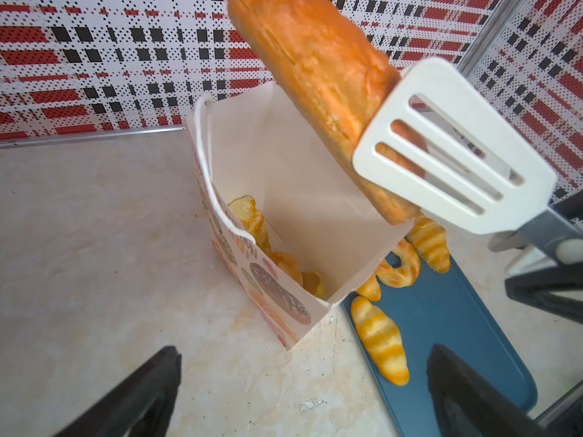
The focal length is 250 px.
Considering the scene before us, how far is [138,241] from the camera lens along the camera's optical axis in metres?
0.45

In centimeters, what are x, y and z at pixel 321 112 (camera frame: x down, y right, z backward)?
(-4.4, 1.3, -11.2)

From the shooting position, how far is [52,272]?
405 millimetres

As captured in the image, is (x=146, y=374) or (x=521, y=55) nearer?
(x=146, y=374)

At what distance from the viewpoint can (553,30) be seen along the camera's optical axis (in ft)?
1.86

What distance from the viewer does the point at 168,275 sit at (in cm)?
42.8

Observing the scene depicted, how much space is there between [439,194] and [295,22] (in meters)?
0.10

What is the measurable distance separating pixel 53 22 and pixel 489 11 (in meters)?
0.95

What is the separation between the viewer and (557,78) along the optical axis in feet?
1.90

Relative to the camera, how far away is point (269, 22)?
95 mm

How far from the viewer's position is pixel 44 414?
32.5 cm

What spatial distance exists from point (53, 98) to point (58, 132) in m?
0.08

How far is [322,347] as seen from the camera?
40.7cm

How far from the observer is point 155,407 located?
8.7 cm

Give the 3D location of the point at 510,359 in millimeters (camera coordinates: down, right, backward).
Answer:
(236, 393, -438)

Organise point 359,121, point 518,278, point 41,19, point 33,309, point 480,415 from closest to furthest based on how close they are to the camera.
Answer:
1. point 480,415
2. point 359,121
3. point 518,278
4. point 33,309
5. point 41,19

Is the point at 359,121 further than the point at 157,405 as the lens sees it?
Yes

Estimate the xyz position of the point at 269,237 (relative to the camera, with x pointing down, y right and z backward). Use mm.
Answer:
(34, -39, -481)

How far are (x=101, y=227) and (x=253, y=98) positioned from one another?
0.35m

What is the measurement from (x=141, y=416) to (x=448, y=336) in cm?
50.4

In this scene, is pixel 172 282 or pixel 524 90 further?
pixel 524 90

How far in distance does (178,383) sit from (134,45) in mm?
571

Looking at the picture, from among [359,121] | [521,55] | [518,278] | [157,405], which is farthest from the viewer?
[521,55]
